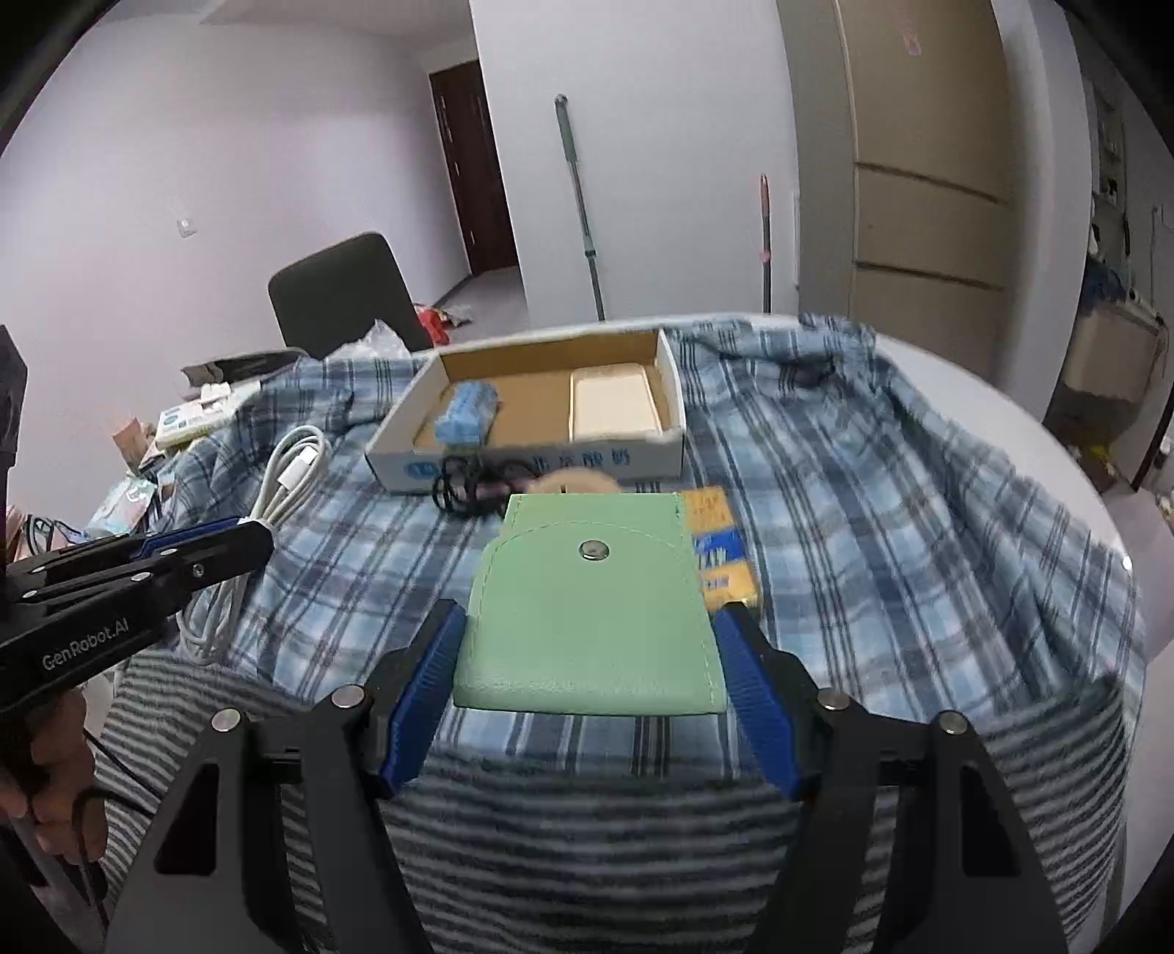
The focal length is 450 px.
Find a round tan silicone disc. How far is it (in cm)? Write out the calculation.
Location: (577, 478)
Endpoints: (536, 480), (614, 480)
Apparent size = 614 - 536 = 78 px
True size ≈ 4.9 cm
Distance from the camera = focal length · true size / apparent size = 450 · 4.9 / 78 = 28.3 cm
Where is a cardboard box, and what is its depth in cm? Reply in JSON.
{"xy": [527, 372], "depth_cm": 46.1}
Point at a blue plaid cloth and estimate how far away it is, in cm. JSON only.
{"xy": [923, 574], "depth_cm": 21.9}
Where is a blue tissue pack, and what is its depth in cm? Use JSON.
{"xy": [470, 412], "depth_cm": 36.8}
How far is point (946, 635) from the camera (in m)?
0.185
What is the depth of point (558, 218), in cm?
126.5
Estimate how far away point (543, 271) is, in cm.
139.2
